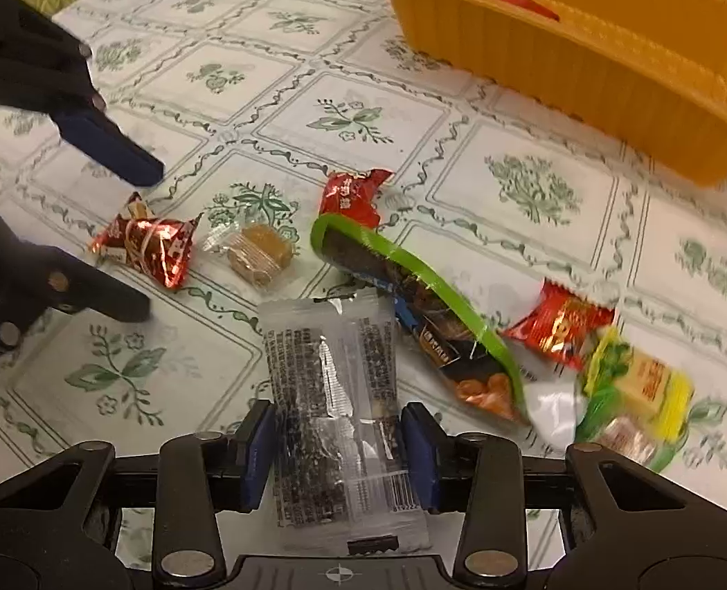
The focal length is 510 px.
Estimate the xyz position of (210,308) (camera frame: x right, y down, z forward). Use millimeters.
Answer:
(-59, 5, 195)

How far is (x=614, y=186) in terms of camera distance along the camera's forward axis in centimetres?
24.0

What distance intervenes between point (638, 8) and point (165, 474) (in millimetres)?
431

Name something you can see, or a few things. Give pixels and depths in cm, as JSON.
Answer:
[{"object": "orange tray", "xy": [581, 75], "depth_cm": 23.4}]

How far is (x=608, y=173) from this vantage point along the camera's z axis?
0.245 m

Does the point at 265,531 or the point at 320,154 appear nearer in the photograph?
the point at 265,531

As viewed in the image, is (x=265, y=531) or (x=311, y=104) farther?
(x=311, y=104)

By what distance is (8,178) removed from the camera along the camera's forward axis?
0.791 feet

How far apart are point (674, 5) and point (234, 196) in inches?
13.98

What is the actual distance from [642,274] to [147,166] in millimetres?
223

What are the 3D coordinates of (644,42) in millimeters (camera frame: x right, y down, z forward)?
(225, -198, 331)

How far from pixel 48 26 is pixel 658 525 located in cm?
23.8

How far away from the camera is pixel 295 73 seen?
0.291 metres

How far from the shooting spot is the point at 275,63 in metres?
0.298

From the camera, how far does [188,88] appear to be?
284 millimetres

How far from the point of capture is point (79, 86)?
168 millimetres

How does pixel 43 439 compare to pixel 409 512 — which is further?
pixel 43 439

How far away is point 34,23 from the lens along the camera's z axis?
6.00 inches
